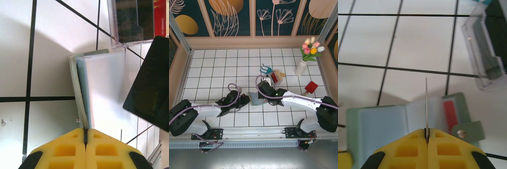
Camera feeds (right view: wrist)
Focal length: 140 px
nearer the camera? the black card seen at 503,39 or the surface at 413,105 black card seen at 503,39
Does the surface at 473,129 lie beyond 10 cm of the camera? Yes.
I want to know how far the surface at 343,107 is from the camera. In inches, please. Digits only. 8.7
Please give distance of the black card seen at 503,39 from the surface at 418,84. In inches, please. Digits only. 4.8
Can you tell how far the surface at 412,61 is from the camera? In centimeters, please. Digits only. 21.9
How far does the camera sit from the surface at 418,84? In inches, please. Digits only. 8.2
